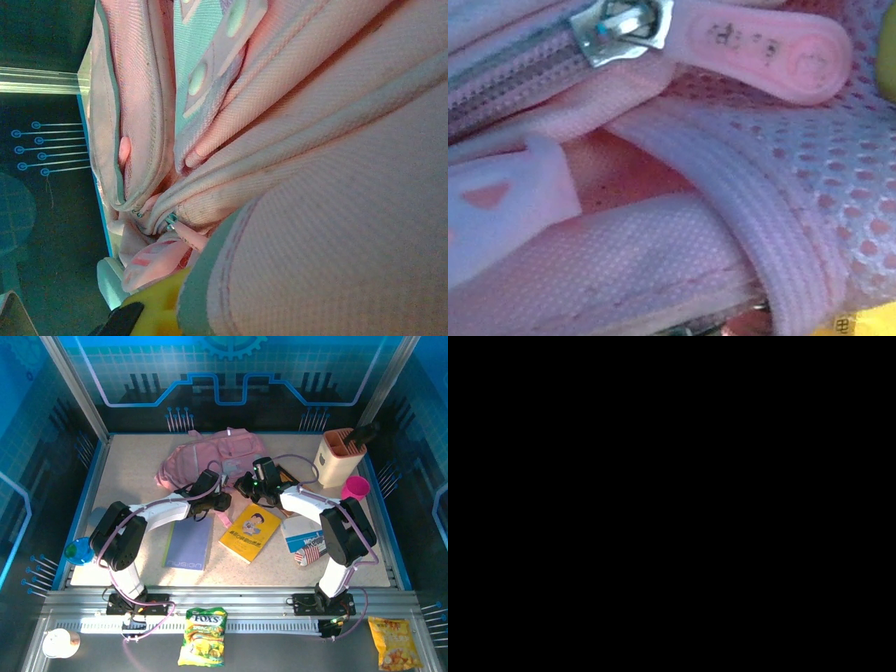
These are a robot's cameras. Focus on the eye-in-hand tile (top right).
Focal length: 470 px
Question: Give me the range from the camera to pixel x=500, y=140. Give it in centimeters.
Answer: 7.2 centimeters.

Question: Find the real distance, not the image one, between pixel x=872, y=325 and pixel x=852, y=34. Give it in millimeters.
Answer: 124 millimeters.

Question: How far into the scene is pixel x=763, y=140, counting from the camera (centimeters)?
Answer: 6.4 centimeters.

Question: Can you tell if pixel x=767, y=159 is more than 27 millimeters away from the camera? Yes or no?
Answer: Yes.

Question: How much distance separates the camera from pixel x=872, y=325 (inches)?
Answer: 6.3 inches.

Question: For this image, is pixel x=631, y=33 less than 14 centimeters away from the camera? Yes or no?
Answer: Yes.

